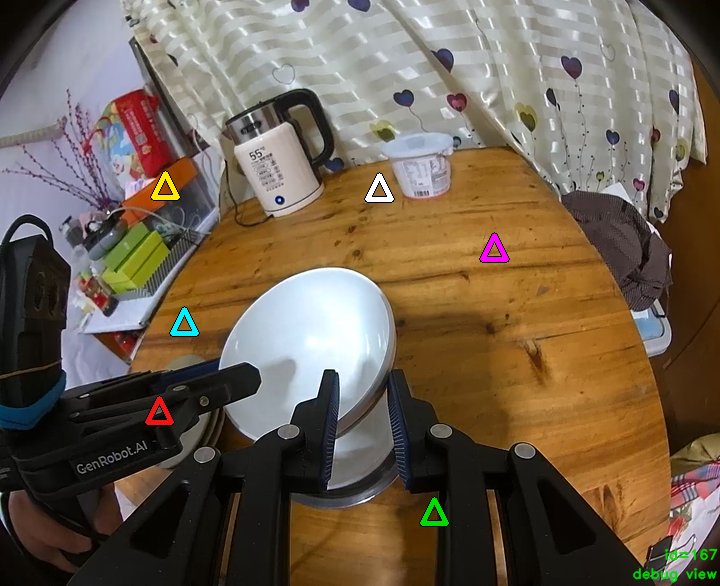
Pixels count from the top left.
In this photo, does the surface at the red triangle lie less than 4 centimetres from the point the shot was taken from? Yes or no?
No

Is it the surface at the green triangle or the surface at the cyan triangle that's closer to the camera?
surface at the green triangle

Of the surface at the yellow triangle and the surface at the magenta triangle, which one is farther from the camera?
surface at the yellow triangle

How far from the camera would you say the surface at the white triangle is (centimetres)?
49.5

